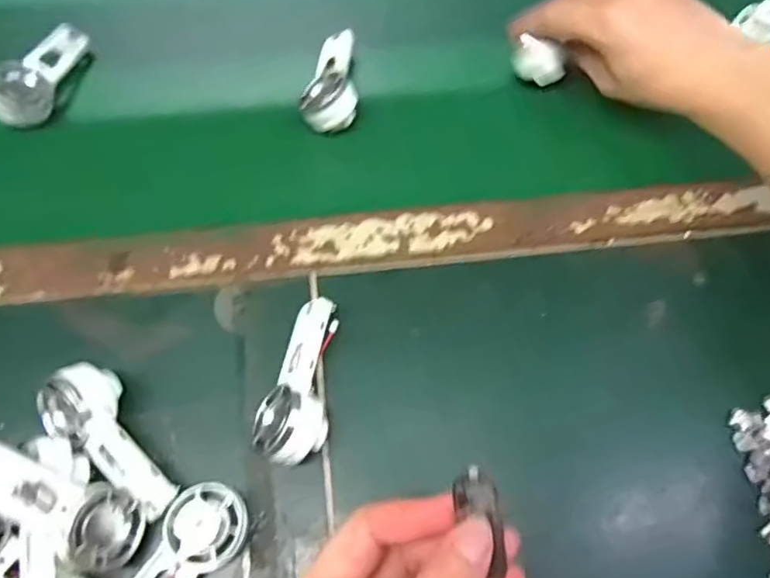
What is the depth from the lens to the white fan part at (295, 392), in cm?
32.9
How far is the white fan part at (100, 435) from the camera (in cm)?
31.0
